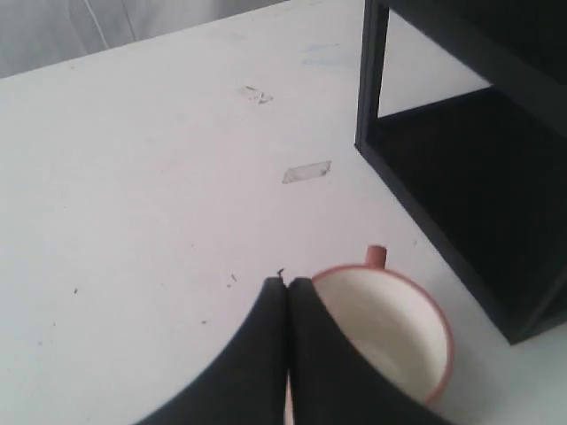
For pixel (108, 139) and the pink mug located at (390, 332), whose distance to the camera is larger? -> pixel (108, 139)
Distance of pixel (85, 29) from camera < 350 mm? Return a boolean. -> false
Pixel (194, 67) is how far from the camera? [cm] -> Approximately 60.8 cm.
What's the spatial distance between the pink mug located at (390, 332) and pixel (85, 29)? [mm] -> roughly 692 mm
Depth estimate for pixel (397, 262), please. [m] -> The camera is 0.340 m from pixel (397, 262).
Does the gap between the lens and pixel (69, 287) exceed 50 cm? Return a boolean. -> false
